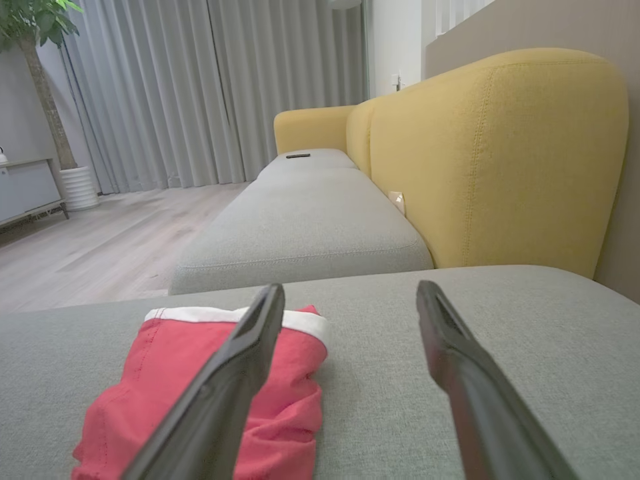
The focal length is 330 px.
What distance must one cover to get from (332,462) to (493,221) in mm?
519

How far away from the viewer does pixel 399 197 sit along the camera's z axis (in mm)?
990

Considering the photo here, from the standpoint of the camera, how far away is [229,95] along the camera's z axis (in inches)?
139.42

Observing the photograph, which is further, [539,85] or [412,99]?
[412,99]

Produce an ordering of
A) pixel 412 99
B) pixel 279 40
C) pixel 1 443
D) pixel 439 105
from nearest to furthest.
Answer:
pixel 1 443 → pixel 439 105 → pixel 412 99 → pixel 279 40

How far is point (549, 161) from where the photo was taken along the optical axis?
1.753 ft

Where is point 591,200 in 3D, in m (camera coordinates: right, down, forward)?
(0.487, -0.073, 0.553)

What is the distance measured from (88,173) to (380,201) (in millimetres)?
3175

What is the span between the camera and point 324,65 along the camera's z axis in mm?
3450

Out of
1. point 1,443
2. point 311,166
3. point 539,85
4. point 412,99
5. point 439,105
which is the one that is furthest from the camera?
point 311,166

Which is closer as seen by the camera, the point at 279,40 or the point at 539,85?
the point at 539,85

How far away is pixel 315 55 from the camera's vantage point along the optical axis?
3.425 metres

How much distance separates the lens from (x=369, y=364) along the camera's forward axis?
279 millimetres

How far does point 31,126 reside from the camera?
2.970 meters

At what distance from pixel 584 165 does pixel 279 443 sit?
25.23 inches

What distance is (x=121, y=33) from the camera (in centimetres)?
337.4

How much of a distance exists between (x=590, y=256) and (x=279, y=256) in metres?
0.612

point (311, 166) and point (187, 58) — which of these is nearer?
point (311, 166)

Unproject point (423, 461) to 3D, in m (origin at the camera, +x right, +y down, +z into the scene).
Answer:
(0.065, 0.142, 0.194)

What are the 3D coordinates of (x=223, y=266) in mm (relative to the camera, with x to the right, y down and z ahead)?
(-192, 54, 673)

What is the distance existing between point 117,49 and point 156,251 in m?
2.719

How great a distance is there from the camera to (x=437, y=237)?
688 millimetres

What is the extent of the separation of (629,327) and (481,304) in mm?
147
